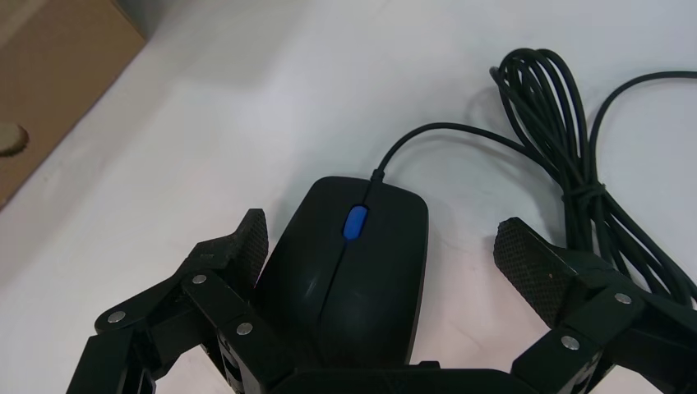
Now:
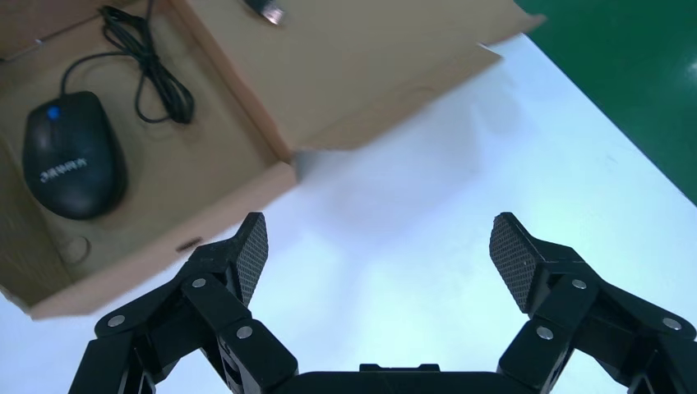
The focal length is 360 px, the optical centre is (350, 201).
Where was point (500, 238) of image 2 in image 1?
on the gripper
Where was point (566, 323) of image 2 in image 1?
on the gripper
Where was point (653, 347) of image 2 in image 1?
on the gripper
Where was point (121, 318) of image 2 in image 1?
on the gripper
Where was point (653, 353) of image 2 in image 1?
on the gripper
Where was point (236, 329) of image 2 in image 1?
on the gripper
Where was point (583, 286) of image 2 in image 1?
on the gripper
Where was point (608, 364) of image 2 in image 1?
on the gripper
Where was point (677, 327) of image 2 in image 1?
on the gripper
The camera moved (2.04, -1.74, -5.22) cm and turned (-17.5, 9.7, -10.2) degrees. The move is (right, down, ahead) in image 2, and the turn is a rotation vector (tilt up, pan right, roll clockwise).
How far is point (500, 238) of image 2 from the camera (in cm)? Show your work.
Match in image 1: it moves with the camera, so can't triangulate
Depth by eye ≈ 13.9 cm
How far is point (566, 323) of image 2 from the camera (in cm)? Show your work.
Match in image 1: it moves with the camera, so can't triangulate
Depth by eye ≈ 8.1 cm
